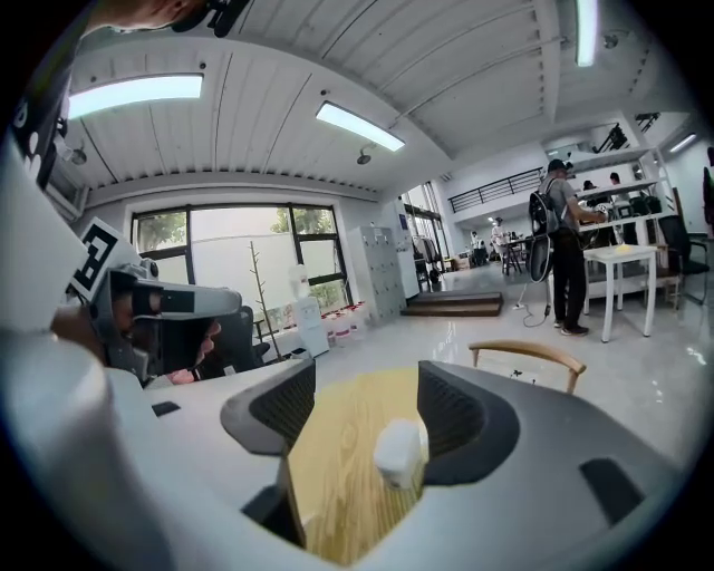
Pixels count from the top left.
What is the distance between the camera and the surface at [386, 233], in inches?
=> That's 132.4 in.
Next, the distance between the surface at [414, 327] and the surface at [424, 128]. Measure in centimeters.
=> That's roughly 306.7 cm.
